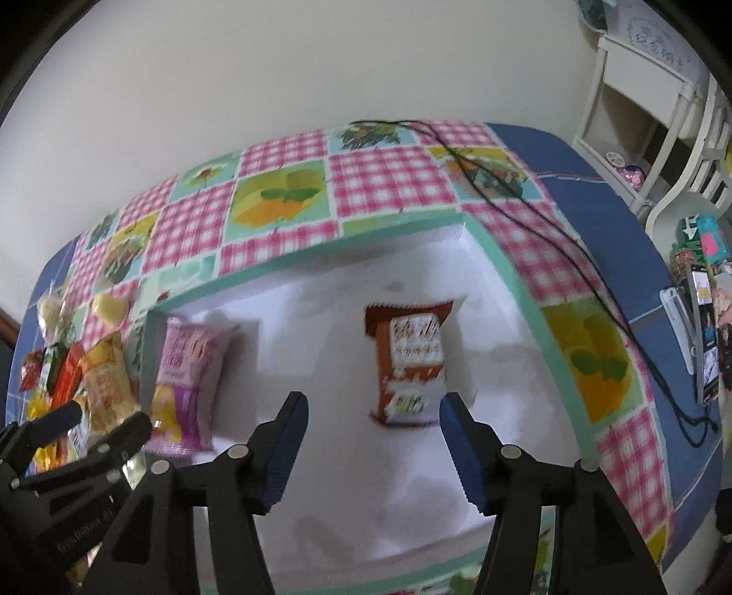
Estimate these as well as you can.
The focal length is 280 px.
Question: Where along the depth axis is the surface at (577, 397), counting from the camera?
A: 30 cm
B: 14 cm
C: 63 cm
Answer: B

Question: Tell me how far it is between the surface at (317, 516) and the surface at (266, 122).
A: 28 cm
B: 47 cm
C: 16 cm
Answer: B

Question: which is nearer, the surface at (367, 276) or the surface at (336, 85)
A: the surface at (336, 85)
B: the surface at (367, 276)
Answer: B

